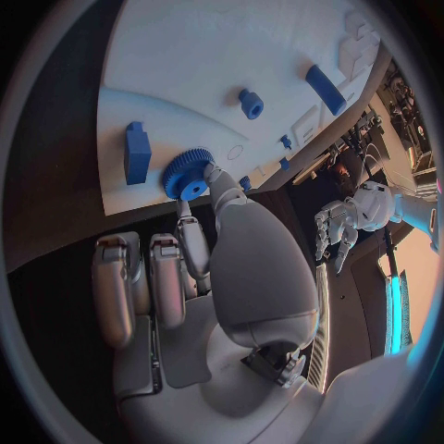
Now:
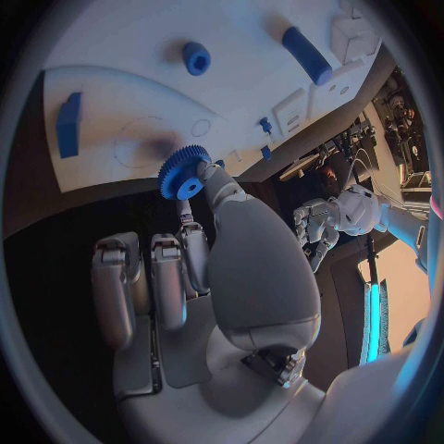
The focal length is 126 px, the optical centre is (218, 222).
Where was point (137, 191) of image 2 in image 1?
[172, 211]
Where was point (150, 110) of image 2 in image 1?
[198, 140]
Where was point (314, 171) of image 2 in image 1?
[327, 171]
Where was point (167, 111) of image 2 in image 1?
[212, 141]
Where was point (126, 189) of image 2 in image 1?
[163, 210]
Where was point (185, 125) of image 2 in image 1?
[223, 151]
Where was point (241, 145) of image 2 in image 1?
[264, 161]
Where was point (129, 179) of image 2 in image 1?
[168, 201]
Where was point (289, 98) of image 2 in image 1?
[305, 115]
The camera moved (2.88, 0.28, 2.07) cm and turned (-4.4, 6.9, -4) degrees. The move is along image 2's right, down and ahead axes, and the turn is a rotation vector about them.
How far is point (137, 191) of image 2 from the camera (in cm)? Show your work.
Match in image 1: (172, 211)
Lens distortion: too large to triangulate
Depth ≈ 17.6 cm
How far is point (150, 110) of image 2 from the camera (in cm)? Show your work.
Match in image 1: (198, 140)
Lens distortion: too large to triangulate
Depth ≈ 7.6 cm
